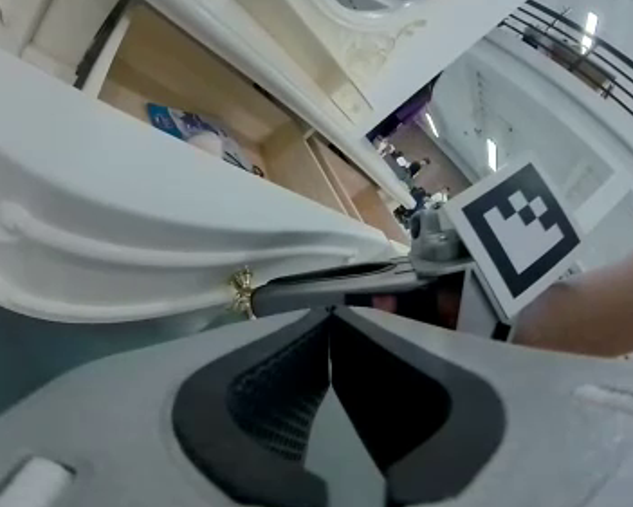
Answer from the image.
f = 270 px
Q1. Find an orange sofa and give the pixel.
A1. Can't see any orange sofa.

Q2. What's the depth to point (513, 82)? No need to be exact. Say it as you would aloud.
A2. Eighty inches.

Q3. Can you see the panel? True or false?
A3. True.

